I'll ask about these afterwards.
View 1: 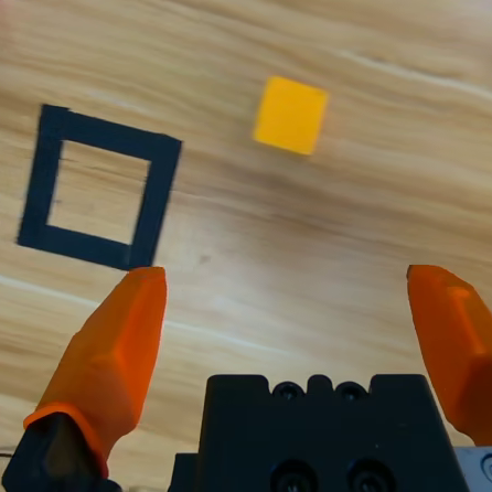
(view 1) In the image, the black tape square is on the left.
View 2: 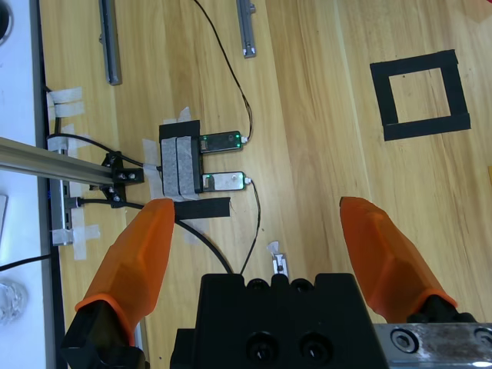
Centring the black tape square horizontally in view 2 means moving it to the left.
